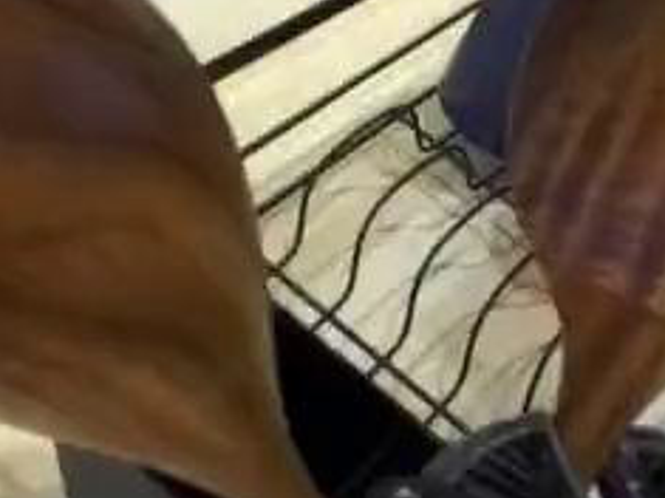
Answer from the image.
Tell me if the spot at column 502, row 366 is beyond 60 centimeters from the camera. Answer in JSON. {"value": false}
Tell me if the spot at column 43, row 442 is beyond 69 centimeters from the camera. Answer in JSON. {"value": false}
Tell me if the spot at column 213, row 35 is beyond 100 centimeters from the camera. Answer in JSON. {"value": false}
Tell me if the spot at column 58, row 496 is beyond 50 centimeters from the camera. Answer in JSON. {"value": false}
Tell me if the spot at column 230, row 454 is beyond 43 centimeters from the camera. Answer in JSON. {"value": false}
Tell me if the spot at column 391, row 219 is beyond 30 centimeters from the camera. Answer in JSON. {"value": true}
